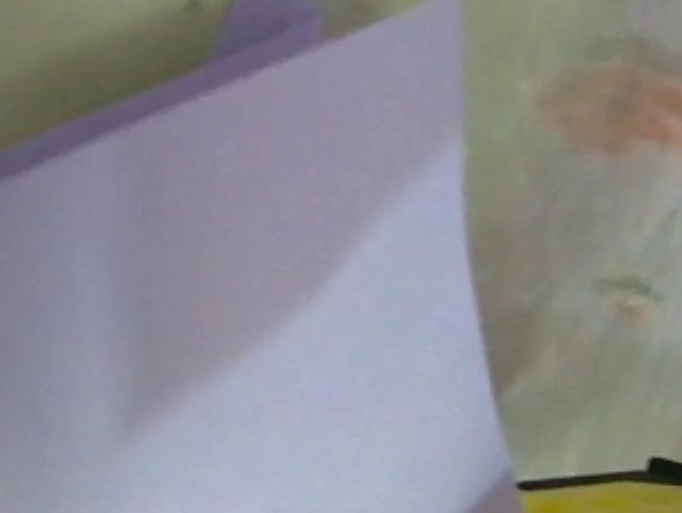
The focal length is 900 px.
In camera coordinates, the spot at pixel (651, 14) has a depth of 25.1 cm.
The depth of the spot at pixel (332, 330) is 12.4 cm.
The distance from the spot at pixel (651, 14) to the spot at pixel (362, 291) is 16.2 cm.
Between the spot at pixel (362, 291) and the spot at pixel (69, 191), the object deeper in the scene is the spot at pixel (362, 291).
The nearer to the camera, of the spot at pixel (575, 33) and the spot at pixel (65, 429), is the spot at pixel (65, 429).
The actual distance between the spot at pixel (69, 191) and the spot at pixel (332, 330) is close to 4.6 cm.
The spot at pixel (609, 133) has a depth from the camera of 24.6 cm.
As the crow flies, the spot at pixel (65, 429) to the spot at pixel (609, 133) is 18.6 cm.
